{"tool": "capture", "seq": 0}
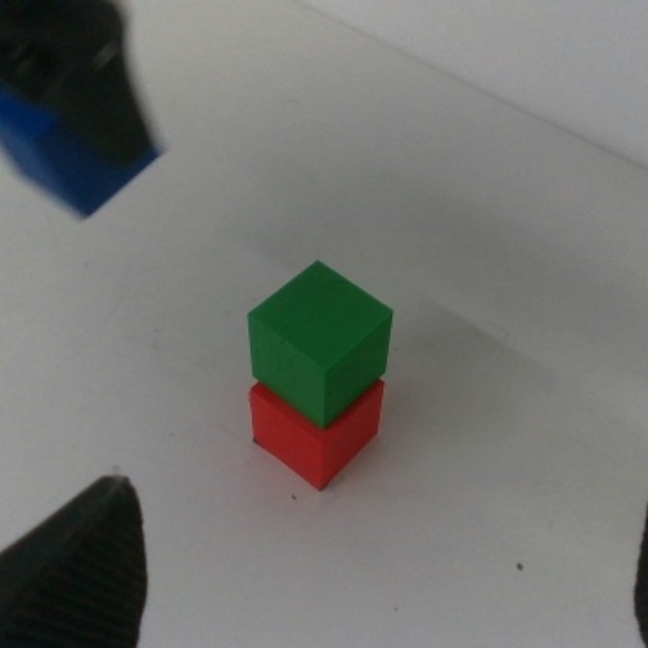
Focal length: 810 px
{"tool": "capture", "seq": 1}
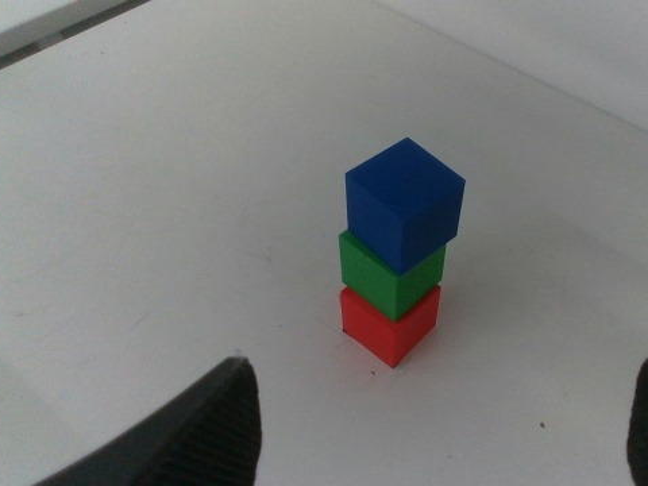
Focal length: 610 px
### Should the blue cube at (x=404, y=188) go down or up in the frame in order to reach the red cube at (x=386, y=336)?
Down.

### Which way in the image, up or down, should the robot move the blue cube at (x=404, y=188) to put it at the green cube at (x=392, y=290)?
Down.

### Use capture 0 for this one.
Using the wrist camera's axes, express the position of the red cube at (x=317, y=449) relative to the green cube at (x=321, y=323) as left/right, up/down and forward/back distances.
Left 0.003 meters, down 0.063 meters, forward 0.035 meters.

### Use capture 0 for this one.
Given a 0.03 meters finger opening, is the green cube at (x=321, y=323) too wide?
Yes.

